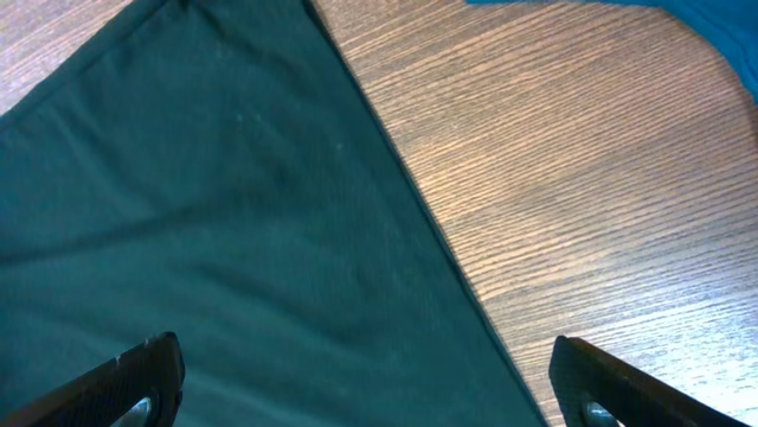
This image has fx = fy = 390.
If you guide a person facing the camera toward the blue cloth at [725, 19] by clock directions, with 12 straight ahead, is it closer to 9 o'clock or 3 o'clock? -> 9 o'clock
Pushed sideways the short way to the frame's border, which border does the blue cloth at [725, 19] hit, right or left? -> Right
